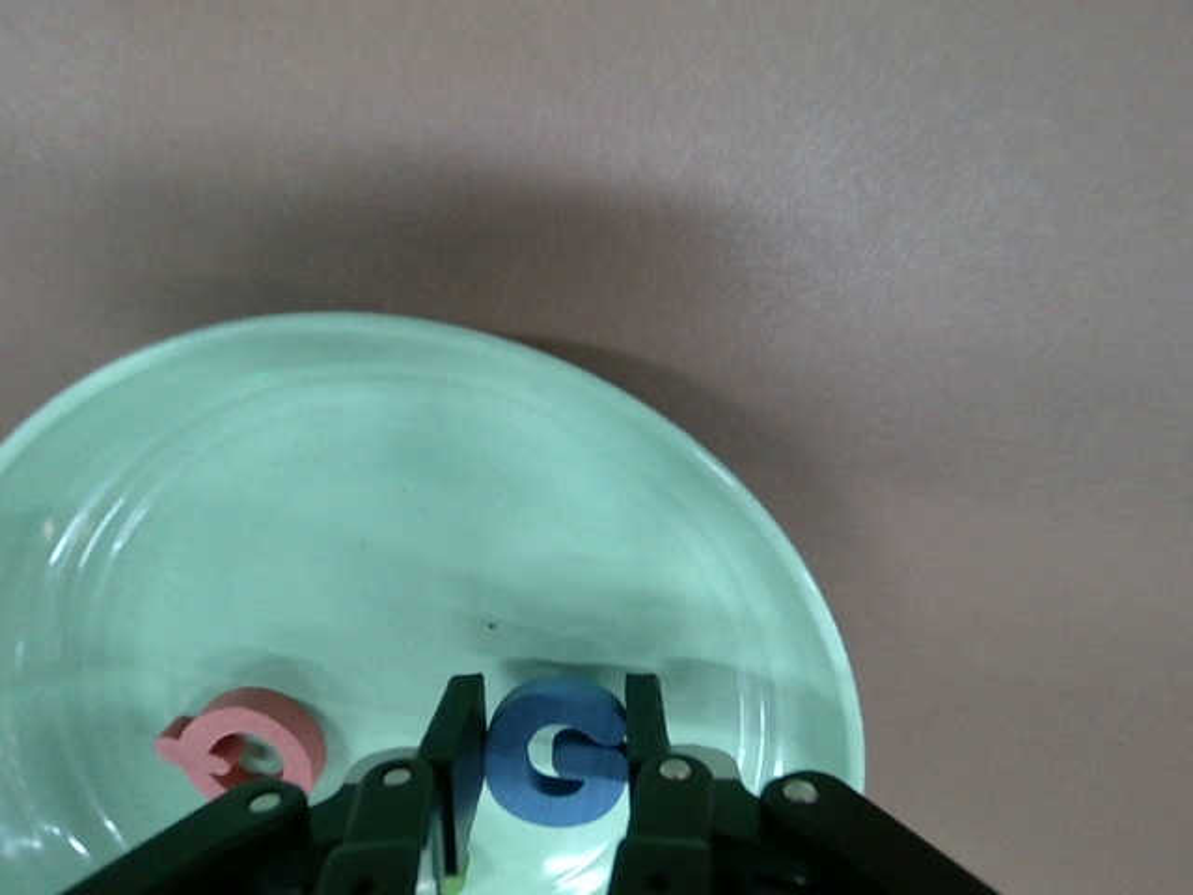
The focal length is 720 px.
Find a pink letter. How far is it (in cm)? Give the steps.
Position in the image: (235, 744)
Edges: (157, 749), (323, 736)
Apparent span = √((323 − 157)² + (749 − 736)²) = 167 px
True span ≈ 4.0 cm
Distance = focal length × true span ÷ apparent span = 720 × 4.0 ÷ 167 = 17.2 cm
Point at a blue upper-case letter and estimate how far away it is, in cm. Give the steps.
Position in the image: (552, 750)
Edges: (556, 677), (556, 826)
Apparent span = 826 − 677 = 149 px
True span ≈ 3.3 cm
Distance = focal length × true span ÷ apparent span = 720 × 3.3 ÷ 149 = 15.9 cm
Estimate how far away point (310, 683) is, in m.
0.168
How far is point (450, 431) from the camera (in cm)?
14.7
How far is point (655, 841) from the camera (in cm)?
9.3
